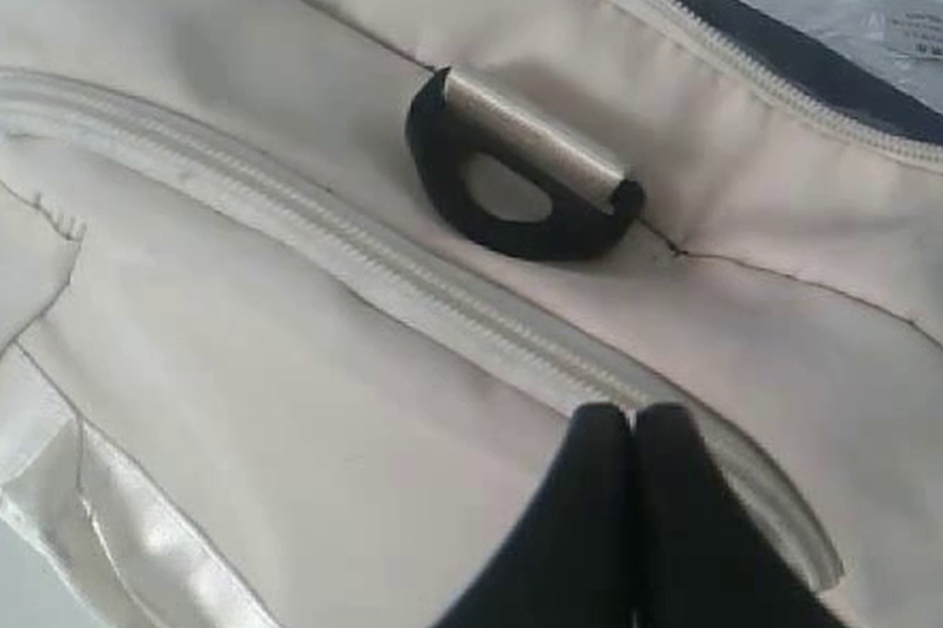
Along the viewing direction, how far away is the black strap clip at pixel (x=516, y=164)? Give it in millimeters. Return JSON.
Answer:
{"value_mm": 198}
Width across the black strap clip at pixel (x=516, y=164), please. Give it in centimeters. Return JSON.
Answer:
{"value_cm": 2.7}
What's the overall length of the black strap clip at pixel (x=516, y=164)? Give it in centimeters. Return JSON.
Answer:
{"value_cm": 4.6}
